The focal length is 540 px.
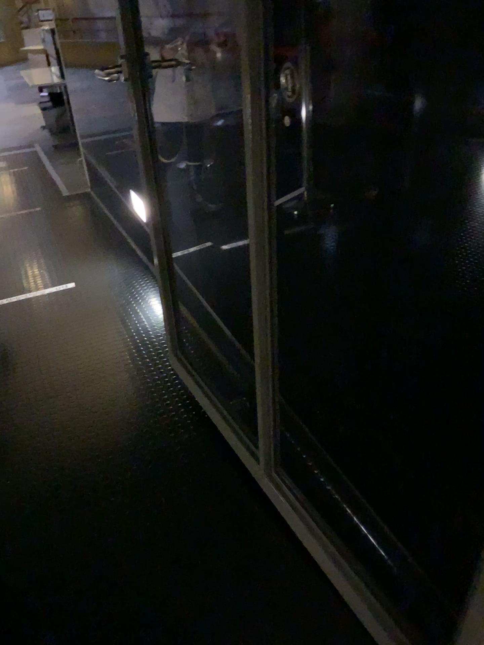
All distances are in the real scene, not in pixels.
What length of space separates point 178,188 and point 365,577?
107 centimetres

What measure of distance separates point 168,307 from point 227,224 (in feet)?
2.45

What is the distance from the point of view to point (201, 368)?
72.8 inches

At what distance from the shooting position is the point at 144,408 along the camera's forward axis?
196 cm

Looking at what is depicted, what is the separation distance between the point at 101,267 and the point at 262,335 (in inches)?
83.5

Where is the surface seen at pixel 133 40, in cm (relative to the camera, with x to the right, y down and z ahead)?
(-29, -74, 144)

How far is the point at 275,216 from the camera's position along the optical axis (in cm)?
105

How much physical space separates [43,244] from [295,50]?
118 inches

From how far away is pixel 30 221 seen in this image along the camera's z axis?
395 centimetres

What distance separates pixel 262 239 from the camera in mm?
1085

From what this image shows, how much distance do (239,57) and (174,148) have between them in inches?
17.8

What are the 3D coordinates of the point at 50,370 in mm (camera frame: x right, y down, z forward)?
(-793, 228, 2230)

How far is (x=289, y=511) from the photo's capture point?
1.42 m

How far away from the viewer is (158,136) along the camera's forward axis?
141cm

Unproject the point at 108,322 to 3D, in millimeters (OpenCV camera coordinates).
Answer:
(-633, 33, 2557)

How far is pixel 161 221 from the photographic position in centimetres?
163

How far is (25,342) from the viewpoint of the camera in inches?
96.6
